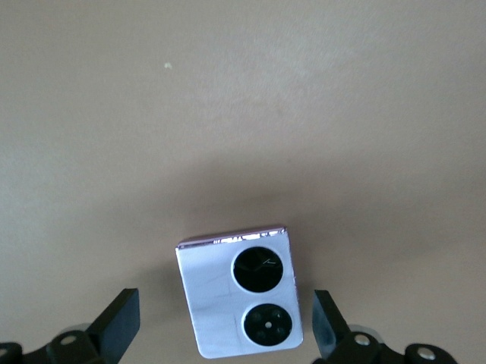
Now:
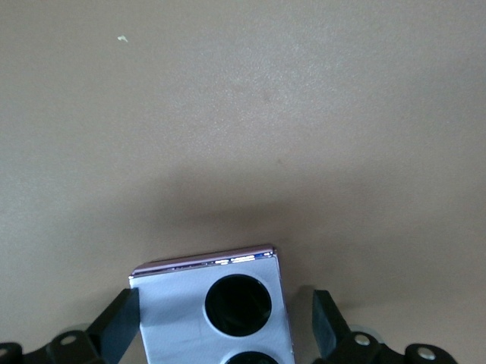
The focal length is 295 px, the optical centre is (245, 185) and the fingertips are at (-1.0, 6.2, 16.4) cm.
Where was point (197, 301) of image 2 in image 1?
[227, 267]
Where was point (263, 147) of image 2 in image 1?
[276, 150]
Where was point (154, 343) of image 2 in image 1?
[194, 297]
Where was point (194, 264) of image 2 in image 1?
[225, 239]
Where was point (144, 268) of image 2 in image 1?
[186, 242]
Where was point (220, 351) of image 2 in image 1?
[244, 303]
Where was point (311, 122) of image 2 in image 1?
[314, 130]
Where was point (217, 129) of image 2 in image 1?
[241, 136]
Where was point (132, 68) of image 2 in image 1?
[175, 89]
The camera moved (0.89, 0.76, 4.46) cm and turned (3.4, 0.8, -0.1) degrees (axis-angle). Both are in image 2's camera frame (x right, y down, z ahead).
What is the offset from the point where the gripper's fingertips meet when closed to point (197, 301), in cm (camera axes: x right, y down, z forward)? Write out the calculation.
Same point in image 1: (227, 267)
Lens distortion: small
Corrected for the turn = (227, 267) rotated by (-3.4, -0.8, 0.1) degrees = (222, 286)
Shift in x = 222 - 197 = 25 px
Pixels from centre = 222 - 245 = -23 px
Depth = (focal length · move right - pixels from centre · move ahead) / shift = (295 · 0.89 - (-23) · 4.46) / 25 = (262.55 - (-102.58)) / 25 = 365.13 / 25 = 14.6 cm
Right of the camera = (x - centre x) · depth / focal length = (197 - 245) · 14.6 / 295 = -2.4 cm
Down from the camera = (y - centre y) · depth / focal length = (301 - 185) · 14.6 / 295 = 5.7 cm
Offset = (right, down, depth) - fingertips = (-2.4, 5.7, 14.6) - (-1.0, 6.2, 16.4) = (-1.4, -0.5, -1.8) cm
Would closing now pinch that exact spot? yes
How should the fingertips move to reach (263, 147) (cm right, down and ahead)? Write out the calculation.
Same point in image 1: (276, 150)
Lens distortion: small
Corrected for the turn = (276, 150) rotated by (-3.4, -0.8, 0.1) degrees = (272, 168)
Shift in y = 168 - 147 = 21 px
Pixels from centre = 168 - 185 = -17 px
Depth = (focal length · move down - pixels from centre · move ahead) / shift = (295 · 0.76 - (-17) · 4.46) / 21 = (224.2 - (-75.82)) / 21 = 300.02 / 21 = 14.3 cm
Right of the camera = (x - centre x) · depth / focal length = (263 - 245) · 14.3 / 295 = 0.9 cm
Down from the camera = (y - centre y) · depth / focal length = (147 - 185) · 14.3 / 295 = -1.8 cm
Offset = (right, down, depth) - fingertips = (0.9, -1.8, 14.3) - (-1.0, 6.2, 16.4) = (1.9, -8.0, -2.1) cm
Would closing now pinch that exact spot? no
